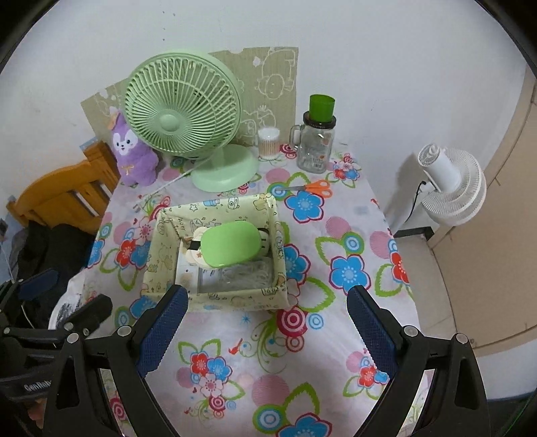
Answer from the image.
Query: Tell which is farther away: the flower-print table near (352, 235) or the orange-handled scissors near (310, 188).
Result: orange-handled scissors
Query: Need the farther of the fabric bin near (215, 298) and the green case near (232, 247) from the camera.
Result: green case
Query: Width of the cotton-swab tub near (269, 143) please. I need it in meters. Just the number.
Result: 0.051
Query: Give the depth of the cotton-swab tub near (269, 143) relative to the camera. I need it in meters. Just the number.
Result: 0.470
